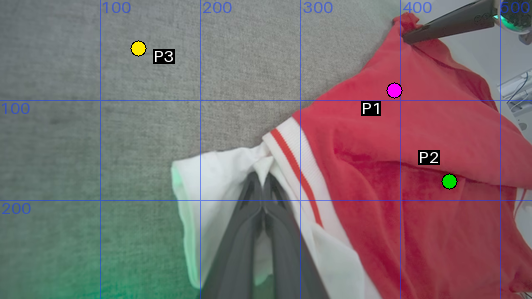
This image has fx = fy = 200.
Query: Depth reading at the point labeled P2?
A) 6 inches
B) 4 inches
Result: A) 6 inches
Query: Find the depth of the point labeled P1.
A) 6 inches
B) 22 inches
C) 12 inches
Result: A) 6 inches
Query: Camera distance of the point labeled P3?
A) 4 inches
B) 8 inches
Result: A) 4 inches
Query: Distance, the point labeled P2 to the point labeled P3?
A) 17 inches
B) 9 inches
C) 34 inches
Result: B) 9 inches
